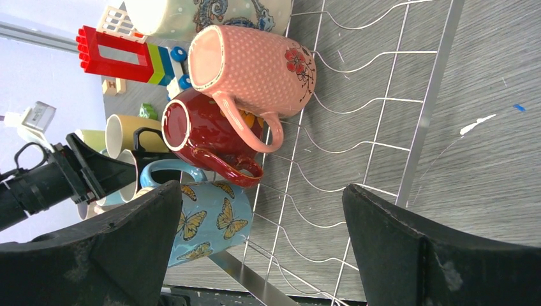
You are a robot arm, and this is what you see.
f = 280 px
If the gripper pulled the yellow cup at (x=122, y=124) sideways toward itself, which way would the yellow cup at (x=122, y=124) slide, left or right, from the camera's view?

right

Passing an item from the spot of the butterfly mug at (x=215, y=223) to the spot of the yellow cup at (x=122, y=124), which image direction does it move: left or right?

left

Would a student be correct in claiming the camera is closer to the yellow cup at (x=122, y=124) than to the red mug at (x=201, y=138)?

no

